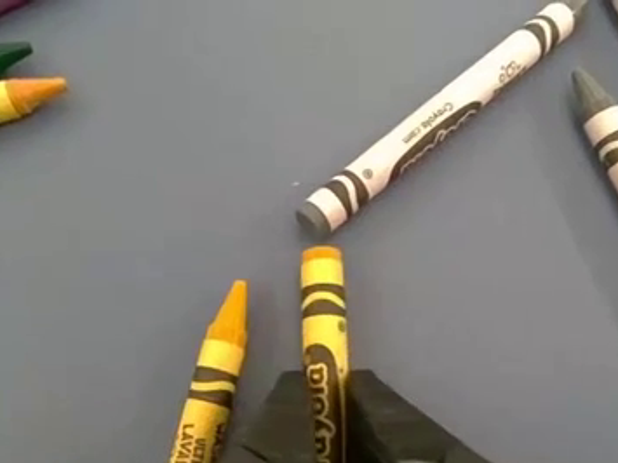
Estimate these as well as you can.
Input: With x increasing toward the image's left edge, which of the yellow crayon at [321, 314] or the gold-orange crayon at [206, 392] has the larger x?
Output: the gold-orange crayon
Input: If a laser pointer's dot moved from the gold-orange crayon at [206, 392] to the yellow crayon at [321, 314] on a screen displaying this picture, would it travel right or left?
Output: right
Input: Pulling a blind down over this picture from the top, which disappears first: the yellow crayon at [321, 314] or the gold-orange crayon at [206, 392]?
Output: the yellow crayon
